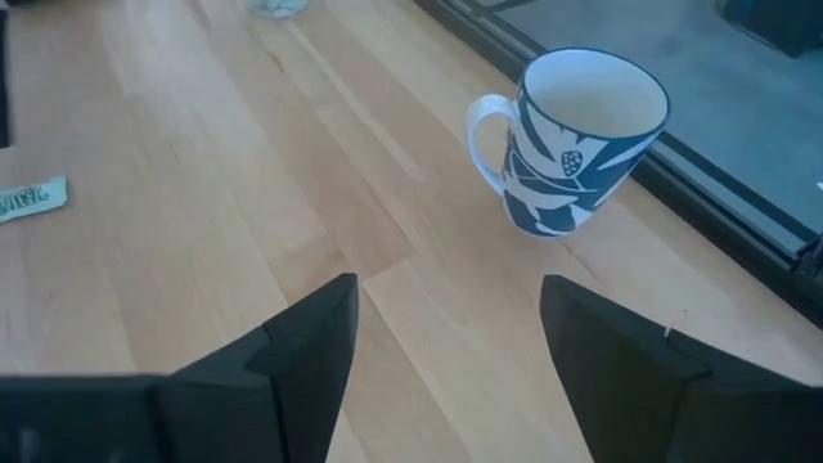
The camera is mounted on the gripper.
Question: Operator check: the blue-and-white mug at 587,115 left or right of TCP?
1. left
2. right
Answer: 2

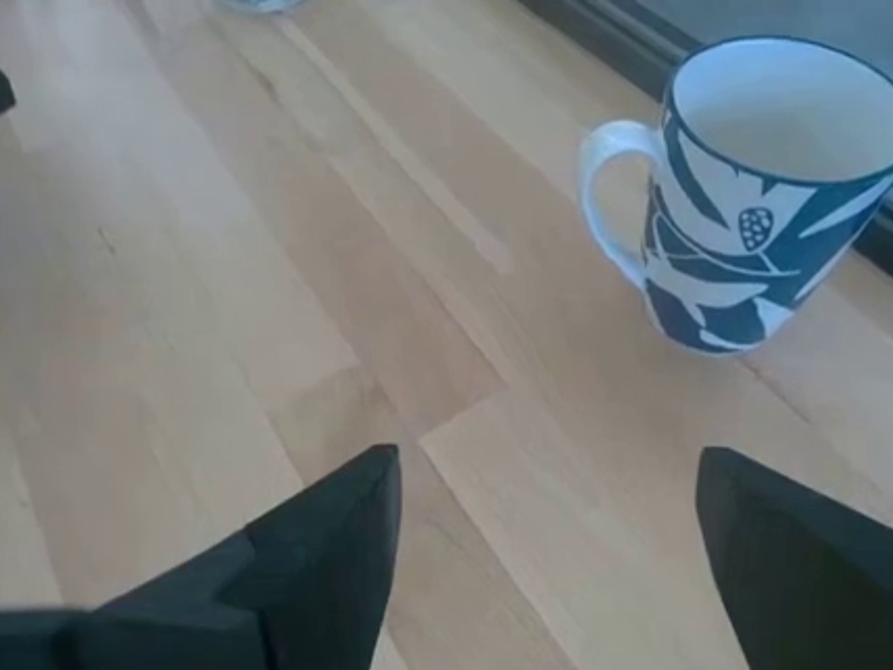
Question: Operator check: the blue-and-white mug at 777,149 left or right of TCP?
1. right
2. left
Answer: 1

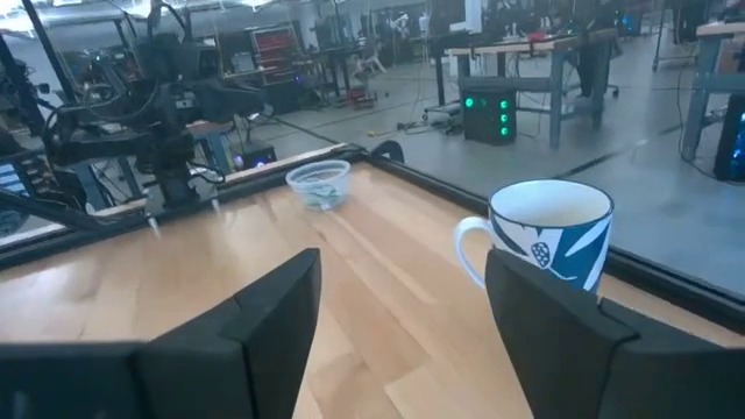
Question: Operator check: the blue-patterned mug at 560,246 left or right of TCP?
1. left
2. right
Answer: 2

